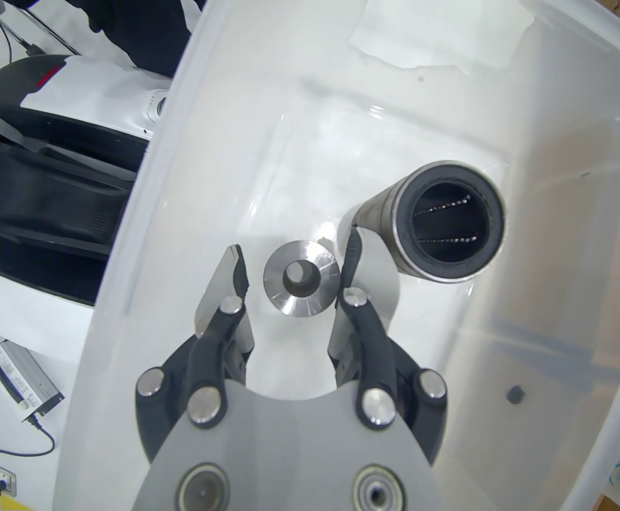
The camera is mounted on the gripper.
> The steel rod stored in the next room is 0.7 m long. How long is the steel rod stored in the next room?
The steel rod is 0.7 m long.
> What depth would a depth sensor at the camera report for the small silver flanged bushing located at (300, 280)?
11.0 cm.
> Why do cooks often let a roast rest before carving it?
Resting helps the meat hold on to its juices when it is cut.
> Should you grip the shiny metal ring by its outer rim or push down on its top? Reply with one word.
Rim
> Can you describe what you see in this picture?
My gripper is reaching into a pale plastic bin that holds a small shiny metal ring-shaped part and a larger metal cylinder with a dark lining, with some equipment visible outside the bin on the left.
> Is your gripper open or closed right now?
My gripper is open.
